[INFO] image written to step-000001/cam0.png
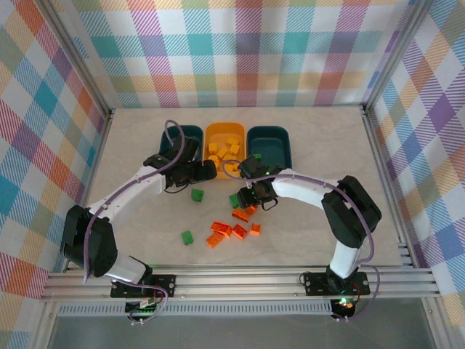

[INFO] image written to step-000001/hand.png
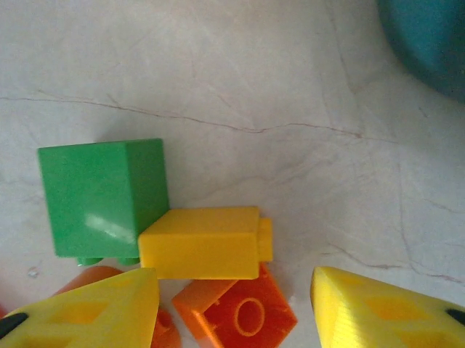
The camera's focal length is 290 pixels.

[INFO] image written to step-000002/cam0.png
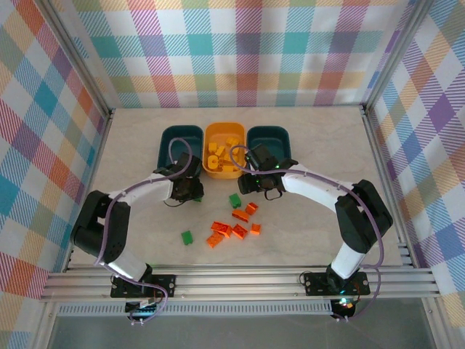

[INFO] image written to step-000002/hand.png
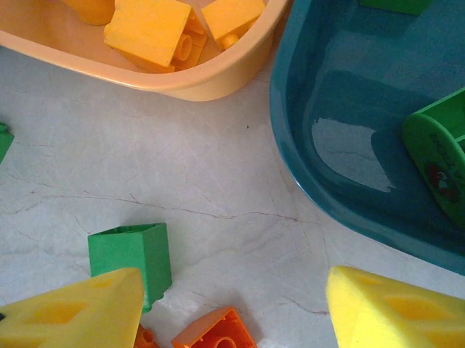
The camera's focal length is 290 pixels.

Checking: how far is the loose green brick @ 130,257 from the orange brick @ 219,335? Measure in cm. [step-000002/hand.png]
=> 6.2 centimeters
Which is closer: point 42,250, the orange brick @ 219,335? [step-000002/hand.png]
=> The orange brick @ 219,335
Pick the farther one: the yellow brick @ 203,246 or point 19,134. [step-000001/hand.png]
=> Point 19,134
